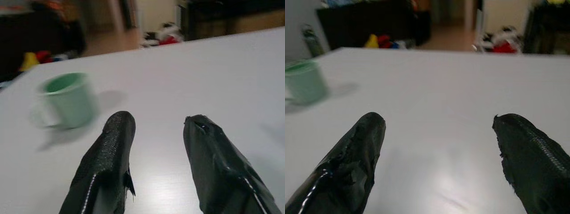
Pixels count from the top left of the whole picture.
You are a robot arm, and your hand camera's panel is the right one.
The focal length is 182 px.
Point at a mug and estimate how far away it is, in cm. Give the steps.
Position in the image: (303, 82)
Endpoints: (295, 62), (312, 102)
Size in the image = sqrt((312 - 295)**2 + (102 - 62)**2) = 43 px
Physical size ~ 10.1 cm
Depth = focal length * physical size / size in the image = 182 * 10.1 / 43 = 42.7 cm
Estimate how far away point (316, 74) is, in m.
0.409
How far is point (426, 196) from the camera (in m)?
0.201
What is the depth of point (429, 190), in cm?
20.6
